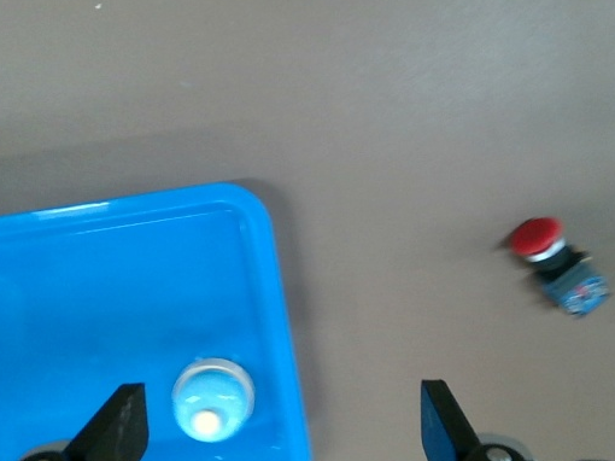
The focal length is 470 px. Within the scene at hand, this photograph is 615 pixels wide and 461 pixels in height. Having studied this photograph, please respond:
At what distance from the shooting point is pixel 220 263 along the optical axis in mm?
372

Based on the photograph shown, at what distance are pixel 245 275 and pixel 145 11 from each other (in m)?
0.211

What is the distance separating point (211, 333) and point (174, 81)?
0.200m

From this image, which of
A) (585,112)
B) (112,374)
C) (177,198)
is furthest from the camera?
(112,374)

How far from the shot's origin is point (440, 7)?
1.111ft

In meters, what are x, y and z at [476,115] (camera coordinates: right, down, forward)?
(0.130, -0.089, 0.355)

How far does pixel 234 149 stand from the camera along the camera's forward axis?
0.357 metres

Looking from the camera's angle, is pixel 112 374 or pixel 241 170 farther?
pixel 112 374

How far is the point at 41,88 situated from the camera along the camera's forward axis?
0.346m

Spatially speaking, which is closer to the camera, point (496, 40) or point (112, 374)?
point (496, 40)

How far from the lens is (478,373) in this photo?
40.0 cm

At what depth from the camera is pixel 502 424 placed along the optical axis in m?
0.411

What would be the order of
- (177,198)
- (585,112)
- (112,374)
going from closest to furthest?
(177,198) < (585,112) < (112,374)

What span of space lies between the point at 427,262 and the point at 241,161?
0.554 feet

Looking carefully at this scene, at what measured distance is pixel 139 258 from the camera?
37.1 cm

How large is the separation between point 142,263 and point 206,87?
0.146 m

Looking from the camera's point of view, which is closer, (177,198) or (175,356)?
(177,198)

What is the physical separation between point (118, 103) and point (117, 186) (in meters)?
0.063

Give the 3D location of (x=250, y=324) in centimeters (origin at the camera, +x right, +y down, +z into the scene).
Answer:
(-4.7, 7.6, 38.4)

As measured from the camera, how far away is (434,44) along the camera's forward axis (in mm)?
344

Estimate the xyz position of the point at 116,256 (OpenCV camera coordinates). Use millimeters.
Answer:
(-151, 20, 370)

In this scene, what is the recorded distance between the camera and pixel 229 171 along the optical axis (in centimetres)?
36.1

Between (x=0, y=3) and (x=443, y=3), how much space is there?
32.2cm
